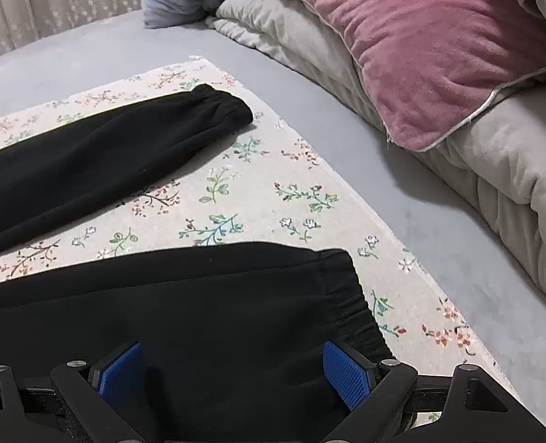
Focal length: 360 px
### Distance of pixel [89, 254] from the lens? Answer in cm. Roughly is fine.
23 cm

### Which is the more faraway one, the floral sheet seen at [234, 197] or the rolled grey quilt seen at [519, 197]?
the floral sheet

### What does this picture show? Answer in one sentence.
A gripper with blue pads is over black fabric lying on a floral cloth, with a pink pillow and bunched-up grey bedding nearby.

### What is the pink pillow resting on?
The bunched-up grey bedding

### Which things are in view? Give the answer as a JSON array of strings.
["black fabric", "floral cloth", "pink pillow", "bunched-up grey bedding", "grey sheet", "blue-grey cushion", "gripper with blue pads"]

